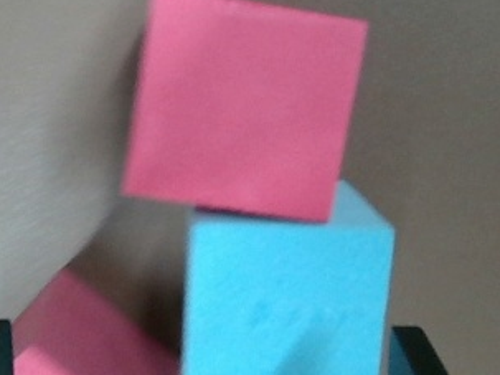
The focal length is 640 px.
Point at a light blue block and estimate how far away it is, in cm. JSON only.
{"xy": [286, 296], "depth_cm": 18.4}
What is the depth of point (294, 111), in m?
0.178
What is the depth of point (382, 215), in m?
0.249
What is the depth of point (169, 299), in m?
0.245
